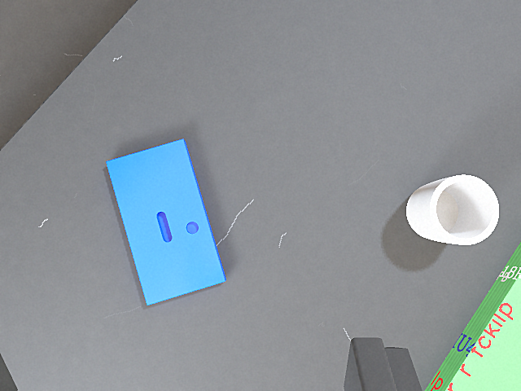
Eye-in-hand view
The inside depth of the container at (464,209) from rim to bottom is 44 millimeters.
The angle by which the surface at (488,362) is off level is 0°.
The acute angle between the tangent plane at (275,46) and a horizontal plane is 0°.
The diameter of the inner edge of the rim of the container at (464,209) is 37 millimeters.
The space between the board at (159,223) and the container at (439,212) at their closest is 144 millimeters.
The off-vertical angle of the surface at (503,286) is 0°.
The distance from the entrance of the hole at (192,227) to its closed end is 4 millimeters.
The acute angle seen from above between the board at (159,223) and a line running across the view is 73°.
